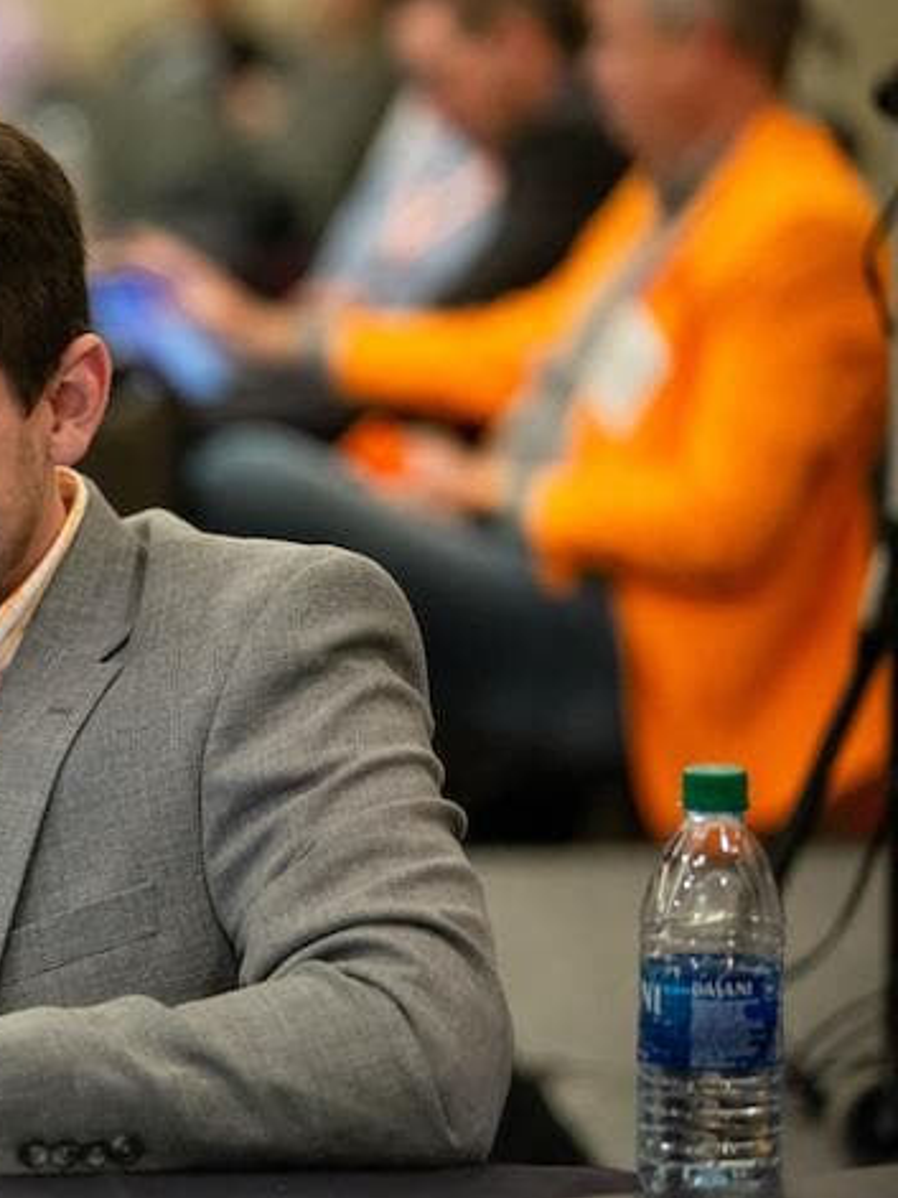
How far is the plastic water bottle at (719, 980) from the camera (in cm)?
295.8
